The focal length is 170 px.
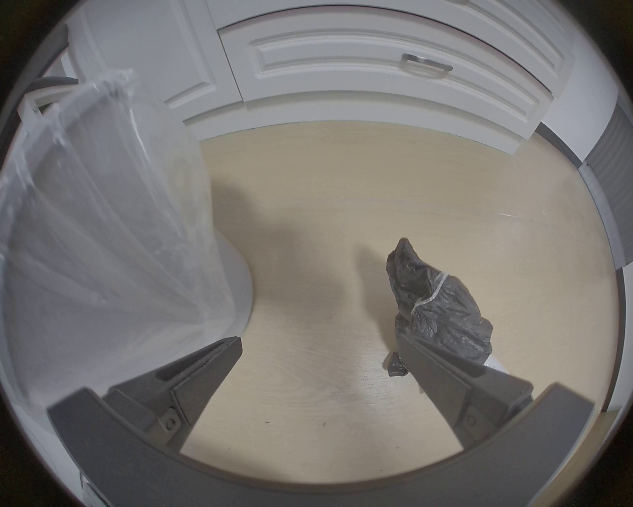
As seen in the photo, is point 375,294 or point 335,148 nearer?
point 375,294

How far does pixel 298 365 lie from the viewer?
0.190 meters

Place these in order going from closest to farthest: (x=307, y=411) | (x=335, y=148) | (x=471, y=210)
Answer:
1. (x=307, y=411)
2. (x=471, y=210)
3. (x=335, y=148)

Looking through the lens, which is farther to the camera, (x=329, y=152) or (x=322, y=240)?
(x=329, y=152)

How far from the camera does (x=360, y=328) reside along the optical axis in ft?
0.657

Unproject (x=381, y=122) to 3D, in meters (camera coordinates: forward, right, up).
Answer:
(0.350, 0.165, 0.328)

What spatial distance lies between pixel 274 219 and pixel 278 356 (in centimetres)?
20.0

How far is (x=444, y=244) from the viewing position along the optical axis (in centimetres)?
22.7

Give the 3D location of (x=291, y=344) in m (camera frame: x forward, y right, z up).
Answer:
(0.201, -0.031, -0.115)

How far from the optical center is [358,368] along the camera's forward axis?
182 mm

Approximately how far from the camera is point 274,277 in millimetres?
235

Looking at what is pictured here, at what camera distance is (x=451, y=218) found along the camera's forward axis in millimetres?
241

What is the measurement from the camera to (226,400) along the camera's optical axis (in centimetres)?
17.6

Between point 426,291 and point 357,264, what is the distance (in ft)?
0.398

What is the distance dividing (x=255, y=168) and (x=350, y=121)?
0.264 m

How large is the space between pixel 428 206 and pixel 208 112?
1.832 feet

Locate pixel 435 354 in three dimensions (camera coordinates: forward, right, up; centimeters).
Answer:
(6.3, 5.6, -4.7)

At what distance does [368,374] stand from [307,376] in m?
0.075

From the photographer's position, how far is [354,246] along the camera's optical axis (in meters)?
0.240

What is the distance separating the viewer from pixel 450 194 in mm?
258

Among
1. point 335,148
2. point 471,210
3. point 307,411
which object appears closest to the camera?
point 307,411

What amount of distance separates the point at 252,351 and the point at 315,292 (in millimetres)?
117
